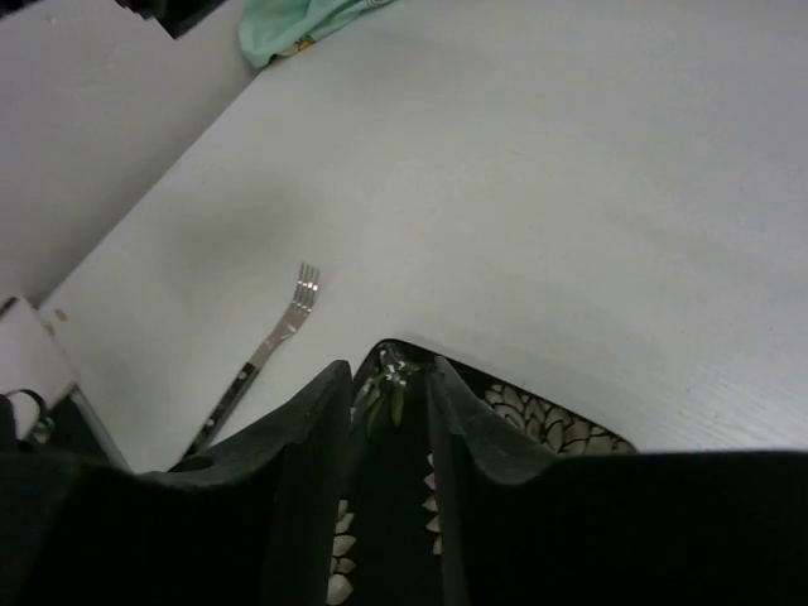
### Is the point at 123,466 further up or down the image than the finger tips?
down

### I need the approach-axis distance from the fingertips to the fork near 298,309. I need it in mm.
201 mm

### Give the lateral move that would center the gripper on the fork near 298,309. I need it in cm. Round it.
left: 9 cm

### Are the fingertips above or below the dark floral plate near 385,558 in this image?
above

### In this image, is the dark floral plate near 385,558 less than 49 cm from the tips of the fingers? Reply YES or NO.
YES

